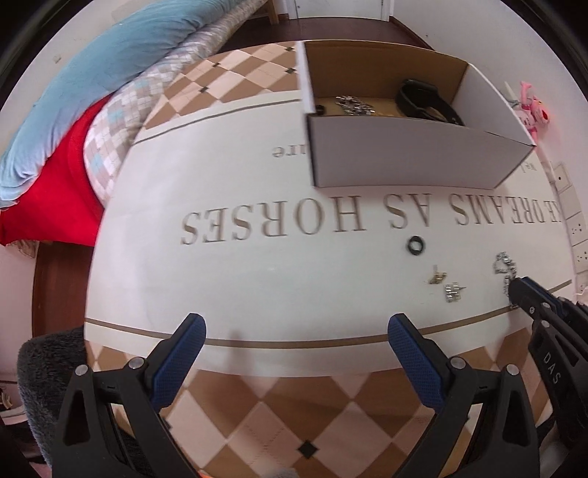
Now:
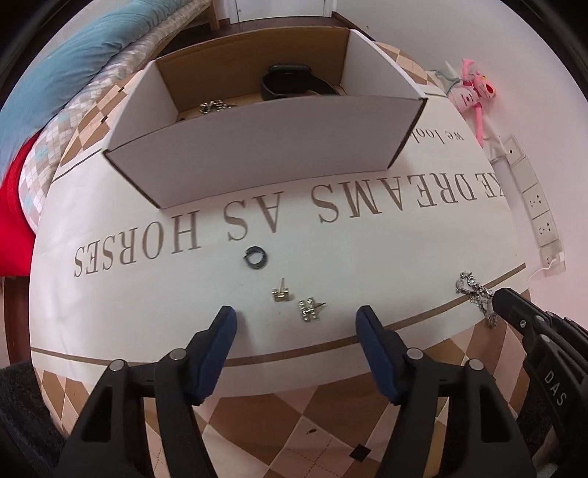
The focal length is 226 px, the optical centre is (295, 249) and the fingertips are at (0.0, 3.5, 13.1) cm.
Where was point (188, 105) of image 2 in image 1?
[323, 94]
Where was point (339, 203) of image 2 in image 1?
[467, 210]
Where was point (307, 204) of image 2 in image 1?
[447, 208]
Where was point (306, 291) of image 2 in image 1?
[451, 276]
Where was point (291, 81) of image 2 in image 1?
[421, 96]
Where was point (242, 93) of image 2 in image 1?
[372, 95]
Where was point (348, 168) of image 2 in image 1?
[471, 184]
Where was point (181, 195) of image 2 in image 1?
[346, 178]
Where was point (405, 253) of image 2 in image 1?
[506, 256]
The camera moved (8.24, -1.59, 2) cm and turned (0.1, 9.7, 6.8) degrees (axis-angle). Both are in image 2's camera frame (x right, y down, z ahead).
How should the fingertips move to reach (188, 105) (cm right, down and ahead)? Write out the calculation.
Match in image 1: (323, 94)
Lens distortion: too large to triangulate
Estimated depth ≈ 17.0 cm
Right of the camera ≈ -10.5 cm
Down from the camera ≈ -14.2 cm
From the fingertips = (right, down, depth) - fingertips = (-10.5, -14.2, 17.0) - (0.0, 3.5, 13.1) = (-10.5, -17.7, 3.9) cm
Between the fingers? no
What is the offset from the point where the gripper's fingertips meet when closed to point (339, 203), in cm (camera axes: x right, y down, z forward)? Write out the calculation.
Match in image 1: (467, 210)
Lens distortion: too large to triangulate
Estimated depth ≈ 14.7 cm
Right of the camera = (x - centre x) × depth / focal length = (339 - 295) × 14.7 / 226 = 2.9 cm
Down from the camera = (y - centre y) × depth / focal length = (203 - 249) × 14.7 / 226 = -3.0 cm
From the fingertips = (right, down, depth) - fingertips = (2.9, -3.0, 14.7) - (0.0, 3.5, 13.1) = (2.9, -6.5, 1.6) cm
Between the fingers? no
